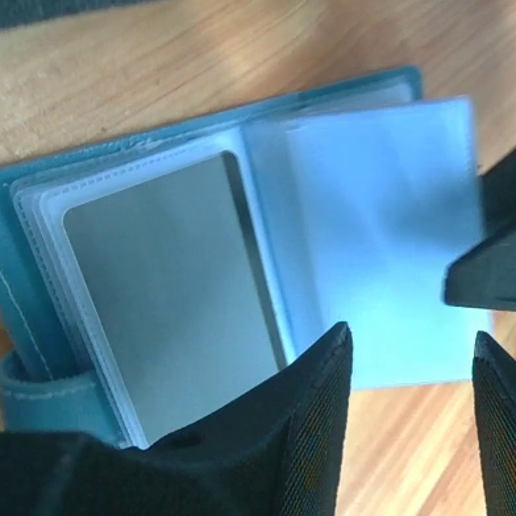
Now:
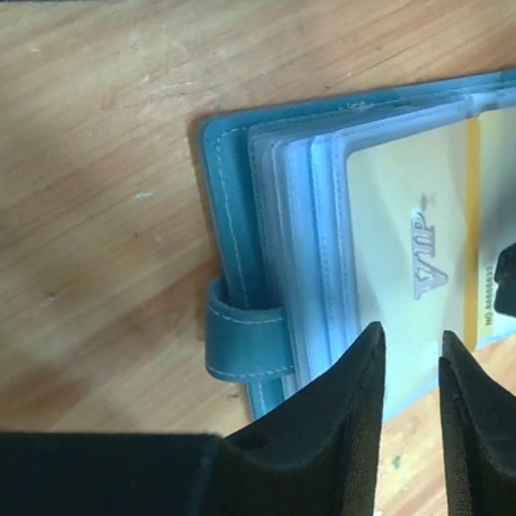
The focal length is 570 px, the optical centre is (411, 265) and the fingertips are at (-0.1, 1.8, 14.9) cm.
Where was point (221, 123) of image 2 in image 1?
out of view
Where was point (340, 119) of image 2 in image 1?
[124, 159]
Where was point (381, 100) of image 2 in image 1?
[170, 135]
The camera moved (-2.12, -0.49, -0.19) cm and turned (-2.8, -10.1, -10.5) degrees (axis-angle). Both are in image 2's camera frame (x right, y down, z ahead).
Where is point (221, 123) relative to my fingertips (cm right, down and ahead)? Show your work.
Same point in image 1: out of view, so can't triangulate
Depth ≈ 13.6 cm
Right of the camera = (x - centre x) · depth / focal length = (221 - 411) · 13.6 / 570 = -4.5 cm
Down from the camera = (y - centre y) · depth / focal length = (123 - 265) · 13.6 / 570 = -3.4 cm
Offset = (right, down, depth) - fingertips = (-4.5, -3.4, 13.6) - (-0.1, 1.8, 14.9) = (-4.4, -5.2, -1.3) cm
Would the fingertips close on that exact spot? no
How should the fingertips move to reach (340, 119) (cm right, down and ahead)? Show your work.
Same point in image 1: (124, 159)
Lens distortion: small
With the camera's turn undone = (124, 159) rotated by (2.8, 10.1, 10.5) degrees = (262, 99)
Parallax in x = 262 - 340 = -78 px
Pixels from centre = 262 - 411 = -149 px
Depth = (focal length · move right - pixels from centre · move ahead) / parallax = (570 · (-2.12) - (-149) · (-0.19)) / (-78) = (-1208.4 - 28.31) / (-78) = -1236.71 / (-78) = 15.9 cm
Right of the camera = (x - centre x) · depth / focal length = (340 - 411) · 15.9 / 570 = -2.0 cm
Down from the camera = (y - centre y) · depth / focal length = (119 - 265) · 15.9 / 570 = -4.1 cm
Offset = (right, down, depth) - fingertips = (-2.0, -4.1, 15.9) - (-0.1, 1.8, 14.9) = (-1.9, -5.9, 1.0) cm
Would the fingertips close on that exact spot? no
